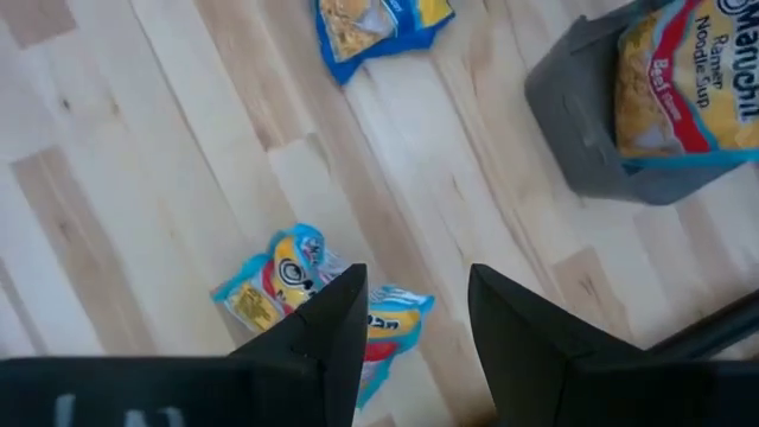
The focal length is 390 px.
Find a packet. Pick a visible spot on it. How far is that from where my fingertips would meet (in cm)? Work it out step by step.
Where the fingertips would meet: pixel (420, 283), depth ≈ 10.9 cm
Packet: pixel (368, 29), depth ≈ 29.1 cm
Ahead = object depth − fingertip depth = 29.1 − 10.9 = 18.2 cm
Right of the fingertips ≈ -2.2 cm
Down from the fingertips ≈ -16.2 cm
Total distance = √(ahead² + right² + down²) = √(18.2² + (-2.2)² + (-16.2)²) = 24.5 cm
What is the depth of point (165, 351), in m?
0.304
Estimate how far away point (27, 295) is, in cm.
29.2
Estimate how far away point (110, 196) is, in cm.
29.8
